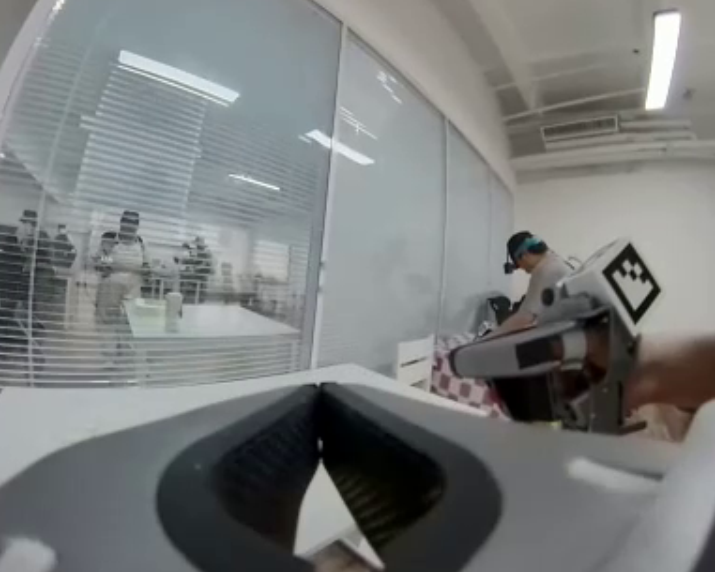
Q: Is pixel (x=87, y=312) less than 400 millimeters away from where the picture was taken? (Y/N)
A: N.
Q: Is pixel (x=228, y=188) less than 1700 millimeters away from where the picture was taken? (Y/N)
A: Y.
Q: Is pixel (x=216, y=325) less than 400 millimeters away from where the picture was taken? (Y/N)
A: N.
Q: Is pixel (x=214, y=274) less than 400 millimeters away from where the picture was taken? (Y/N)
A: N.
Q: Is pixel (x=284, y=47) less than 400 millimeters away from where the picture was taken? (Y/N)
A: N.
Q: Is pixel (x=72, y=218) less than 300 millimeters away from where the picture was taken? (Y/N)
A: N.
